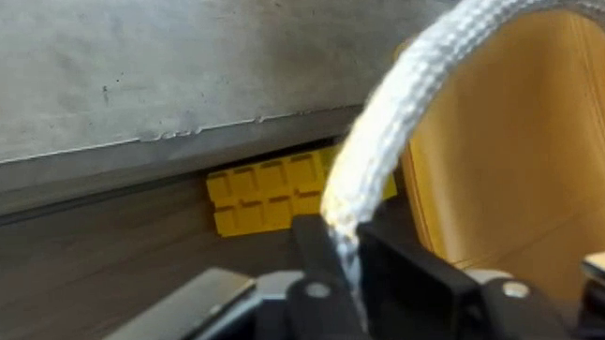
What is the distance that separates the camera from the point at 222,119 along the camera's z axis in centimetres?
64.9

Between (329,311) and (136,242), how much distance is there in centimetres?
130.6

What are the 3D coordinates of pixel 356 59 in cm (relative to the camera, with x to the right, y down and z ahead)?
(6.5, -13.7, 86.8)

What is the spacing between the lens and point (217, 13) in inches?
26.38

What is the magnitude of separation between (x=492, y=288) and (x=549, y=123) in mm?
552

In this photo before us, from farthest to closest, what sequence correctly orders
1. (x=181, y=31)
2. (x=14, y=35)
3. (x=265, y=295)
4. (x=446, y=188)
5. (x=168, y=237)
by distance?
(x=168, y=237)
(x=181, y=31)
(x=446, y=188)
(x=14, y=35)
(x=265, y=295)

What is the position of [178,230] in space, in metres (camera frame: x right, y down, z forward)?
(-0.270, 0.132, 1.468)

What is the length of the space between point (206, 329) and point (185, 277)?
137.6 centimetres

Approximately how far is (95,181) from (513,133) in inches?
13.91

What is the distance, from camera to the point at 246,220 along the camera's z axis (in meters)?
1.50

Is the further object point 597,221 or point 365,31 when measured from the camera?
point 365,31

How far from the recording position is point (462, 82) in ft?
1.86

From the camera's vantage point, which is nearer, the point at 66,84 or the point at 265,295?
the point at 265,295

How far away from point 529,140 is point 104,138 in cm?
36.4

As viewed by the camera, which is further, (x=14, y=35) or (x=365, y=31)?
(x=365, y=31)

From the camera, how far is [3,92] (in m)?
0.46

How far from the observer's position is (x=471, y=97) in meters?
0.57

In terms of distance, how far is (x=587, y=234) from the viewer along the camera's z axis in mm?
658

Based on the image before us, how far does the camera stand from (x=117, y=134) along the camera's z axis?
539mm

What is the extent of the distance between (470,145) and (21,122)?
344 mm

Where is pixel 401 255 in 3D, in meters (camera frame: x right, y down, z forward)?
(0.021, 0.018, 0.150)

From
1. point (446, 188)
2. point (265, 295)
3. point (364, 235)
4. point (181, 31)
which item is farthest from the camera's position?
point (181, 31)

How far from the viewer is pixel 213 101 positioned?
2.109 feet
